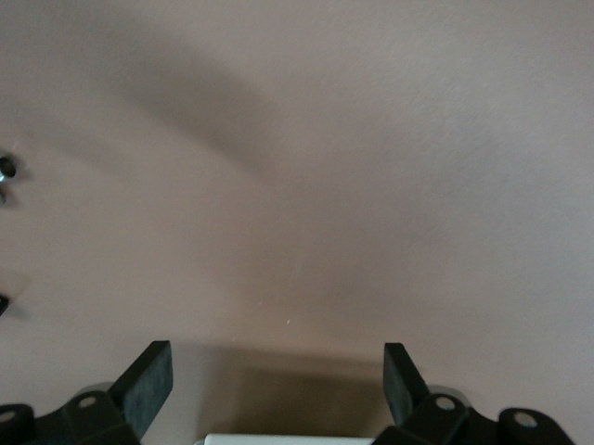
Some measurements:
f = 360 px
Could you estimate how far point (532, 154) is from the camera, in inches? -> 10.2 inches
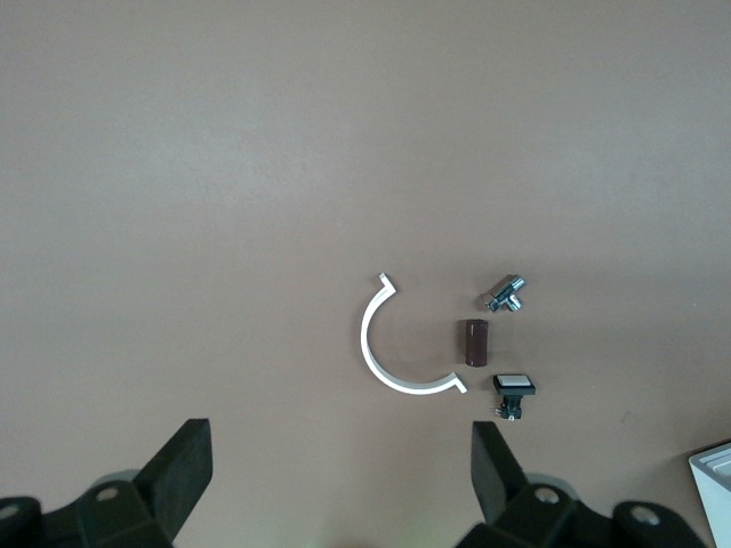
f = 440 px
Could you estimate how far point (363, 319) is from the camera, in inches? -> 24.4 inches
